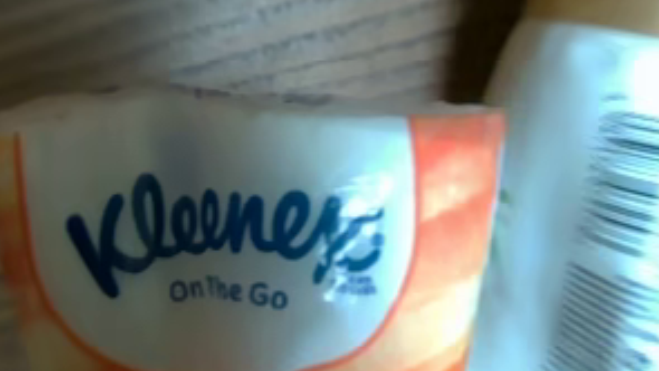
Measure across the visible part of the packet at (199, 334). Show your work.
Real size: about 4.0 cm
Endpoints: (23, 334), (470, 334)
Size in the image = 470 - 23 = 447 px
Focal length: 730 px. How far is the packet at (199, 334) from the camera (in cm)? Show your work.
Distance = focal length * real size / size in the image = 730 * 4.0 / 447 = 6.5 cm
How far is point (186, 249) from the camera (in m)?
0.061
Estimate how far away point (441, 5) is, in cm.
16.2
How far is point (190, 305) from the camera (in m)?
0.062
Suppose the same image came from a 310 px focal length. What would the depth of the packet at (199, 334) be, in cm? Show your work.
Distance = focal length * real size / size in the image = 310 * 4.0 / 447 = 2.8 cm
